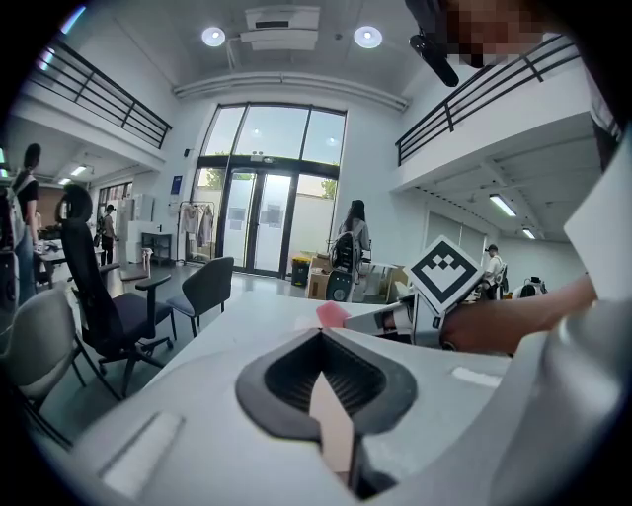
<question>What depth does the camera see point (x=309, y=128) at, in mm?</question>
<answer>2869 mm.</answer>
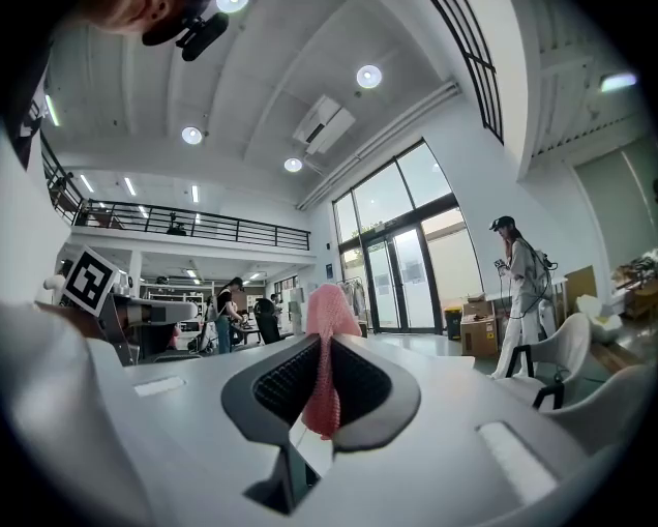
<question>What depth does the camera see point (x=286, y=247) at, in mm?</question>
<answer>4832 mm.</answer>
